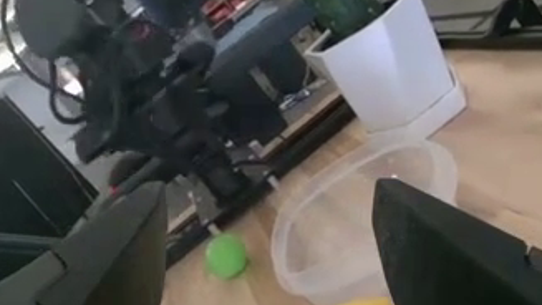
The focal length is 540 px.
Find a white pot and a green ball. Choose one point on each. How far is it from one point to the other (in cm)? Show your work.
White pot: at (390, 73), depth ≈ 56.5 cm
Green ball: at (224, 254), depth ≈ 62.1 cm
Offset across the image ≈ 26.9 cm
Depth offset = 62.1 - 56.5 = 5.6 cm
Total distance = √(offset across the image² + depth offset²) = √(26.9² + 5.6²) = 27.5 cm
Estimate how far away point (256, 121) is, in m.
1.190
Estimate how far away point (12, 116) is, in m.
5.473
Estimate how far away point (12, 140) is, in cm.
538.8
